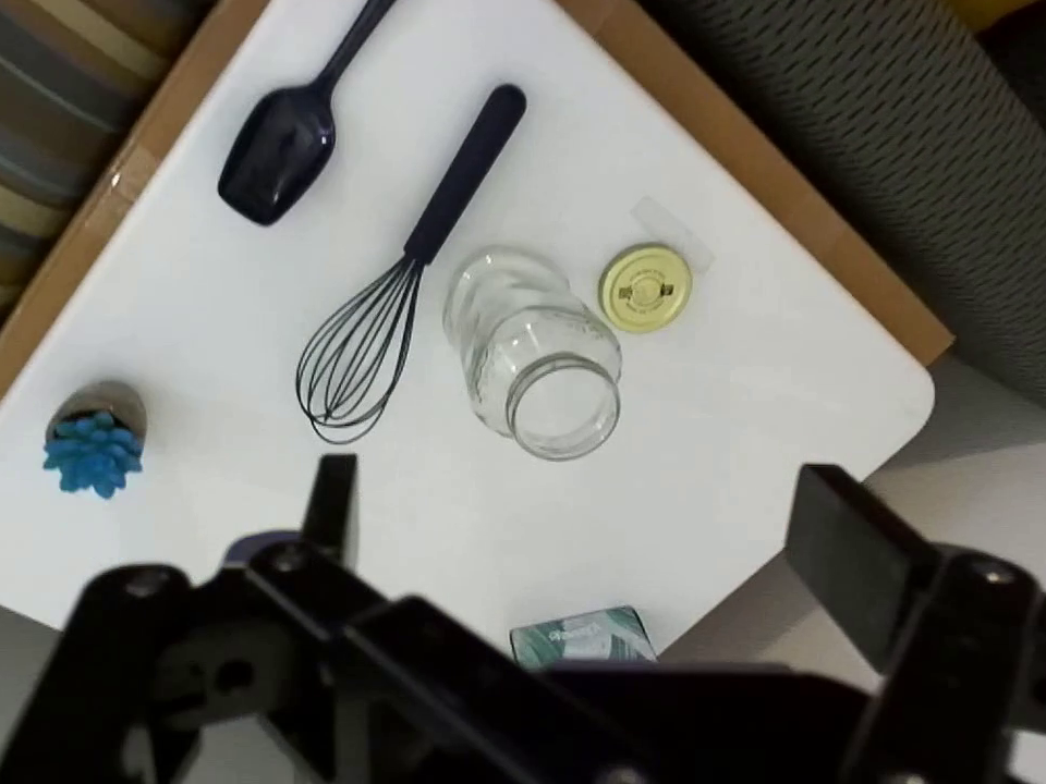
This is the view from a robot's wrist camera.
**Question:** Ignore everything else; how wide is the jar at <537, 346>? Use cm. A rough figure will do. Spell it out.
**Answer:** eight centimetres

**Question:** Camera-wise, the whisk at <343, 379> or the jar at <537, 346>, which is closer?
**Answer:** the jar

